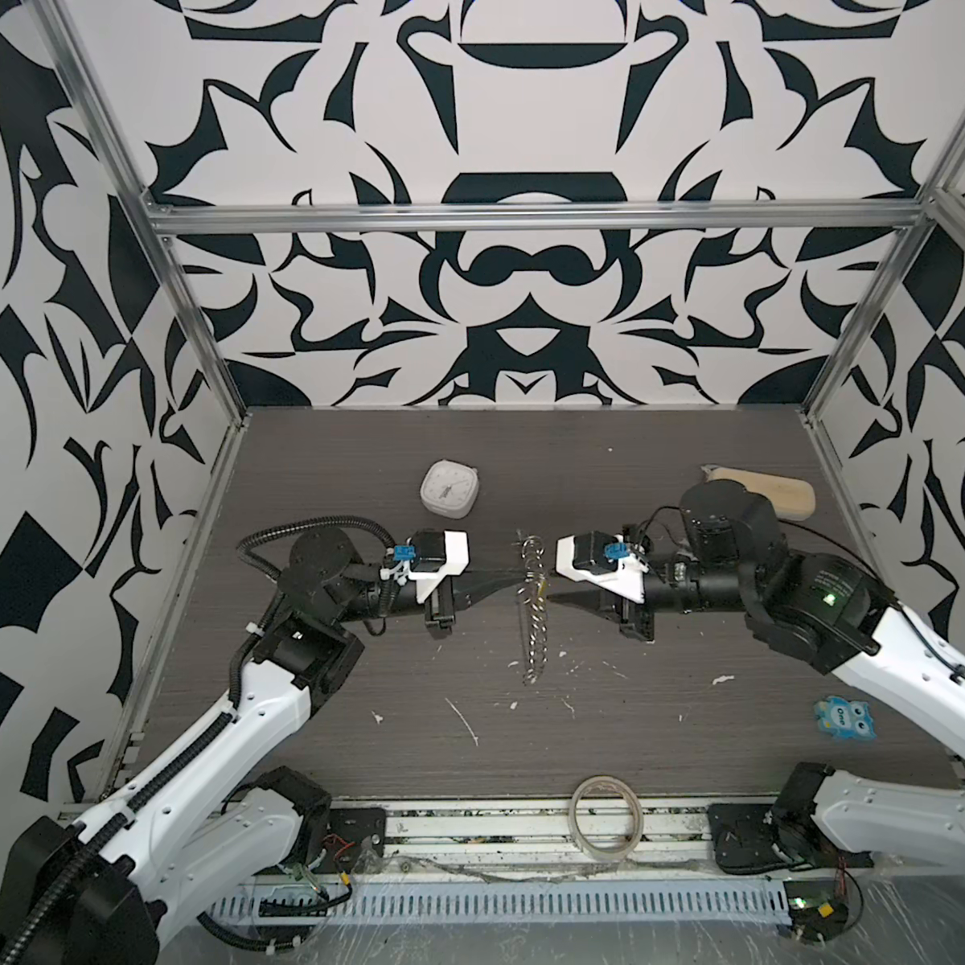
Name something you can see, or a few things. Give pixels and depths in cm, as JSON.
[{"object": "blue owl toy", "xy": [853, 721], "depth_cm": 83.3}, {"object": "white square timer", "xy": [449, 488], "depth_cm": 106.4}]
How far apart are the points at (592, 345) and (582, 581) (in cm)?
72.9
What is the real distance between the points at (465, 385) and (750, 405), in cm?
59.1
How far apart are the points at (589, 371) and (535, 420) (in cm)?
14.7
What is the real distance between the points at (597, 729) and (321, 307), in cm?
83.4
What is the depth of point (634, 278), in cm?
105.5
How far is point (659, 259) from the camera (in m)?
1.028
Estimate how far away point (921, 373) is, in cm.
96.3
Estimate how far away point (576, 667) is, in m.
0.899
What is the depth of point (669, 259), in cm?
102.8
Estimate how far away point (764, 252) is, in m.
1.018
